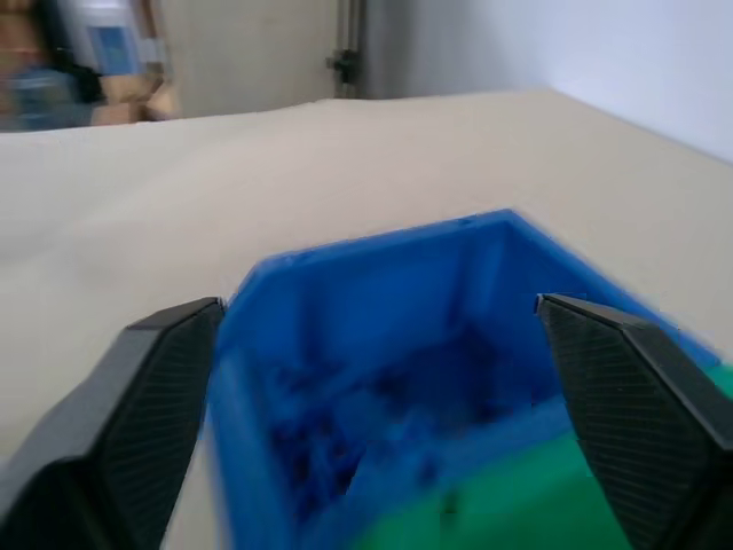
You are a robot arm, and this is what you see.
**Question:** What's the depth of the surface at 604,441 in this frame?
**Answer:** About 77 millimetres from the camera.

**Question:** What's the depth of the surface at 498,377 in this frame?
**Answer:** About 238 millimetres from the camera.

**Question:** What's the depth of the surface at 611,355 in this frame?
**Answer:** About 75 millimetres from the camera.

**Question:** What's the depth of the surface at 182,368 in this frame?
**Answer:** About 78 millimetres from the camera.

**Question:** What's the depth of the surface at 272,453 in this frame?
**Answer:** About 163 millimetres from the camera.

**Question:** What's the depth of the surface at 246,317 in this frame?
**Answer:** About 202 millimetres from the camera.

